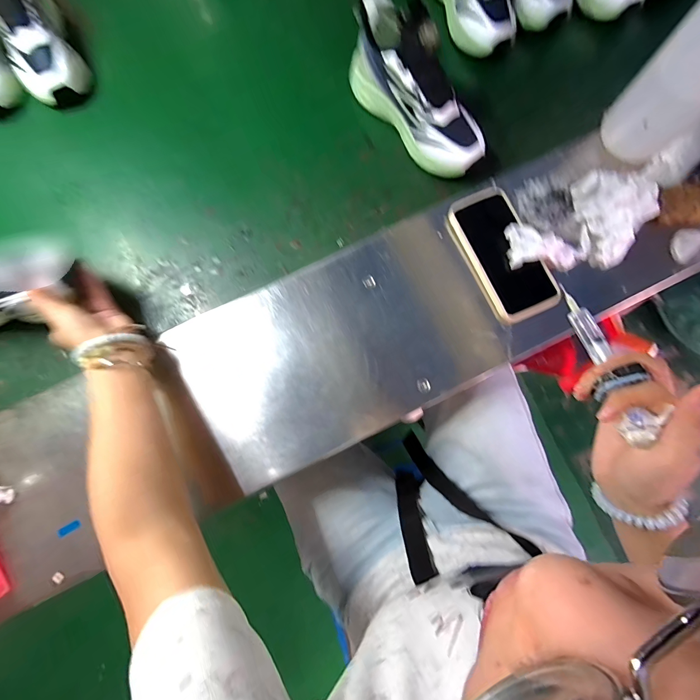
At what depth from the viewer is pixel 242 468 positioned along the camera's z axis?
0.406 m

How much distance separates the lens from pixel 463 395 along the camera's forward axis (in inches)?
19.27

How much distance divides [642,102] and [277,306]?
0.531 m

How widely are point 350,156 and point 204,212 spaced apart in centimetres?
24.1

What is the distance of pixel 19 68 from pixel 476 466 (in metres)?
0.932

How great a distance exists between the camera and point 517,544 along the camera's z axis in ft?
1.296

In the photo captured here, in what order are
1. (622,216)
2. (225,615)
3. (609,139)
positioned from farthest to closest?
(609,139) → (622,216) → (225,615)

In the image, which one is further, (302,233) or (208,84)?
(208,84)

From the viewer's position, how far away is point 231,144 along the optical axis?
1.704 feet

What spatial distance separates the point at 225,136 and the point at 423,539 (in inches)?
25.95

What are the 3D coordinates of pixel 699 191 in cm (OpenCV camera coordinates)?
(47.7, -21.7, 45.1)

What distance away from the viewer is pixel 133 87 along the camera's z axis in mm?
542

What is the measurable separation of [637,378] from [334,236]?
387mm

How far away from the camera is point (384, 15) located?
0.432 metres

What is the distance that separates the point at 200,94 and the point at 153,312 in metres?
0.376

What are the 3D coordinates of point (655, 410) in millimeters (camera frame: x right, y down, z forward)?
(230, 45, 249)

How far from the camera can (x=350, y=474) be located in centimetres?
54.1

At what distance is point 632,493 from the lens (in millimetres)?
263

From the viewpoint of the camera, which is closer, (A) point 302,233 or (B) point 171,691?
(B) point 171,691

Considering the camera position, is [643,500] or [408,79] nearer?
[643,500]

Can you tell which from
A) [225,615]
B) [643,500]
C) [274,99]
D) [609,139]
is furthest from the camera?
[274,99]

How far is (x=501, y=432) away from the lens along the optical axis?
474mm

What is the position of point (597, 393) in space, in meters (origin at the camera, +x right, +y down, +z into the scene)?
(0.208, 0.036, 0.278)
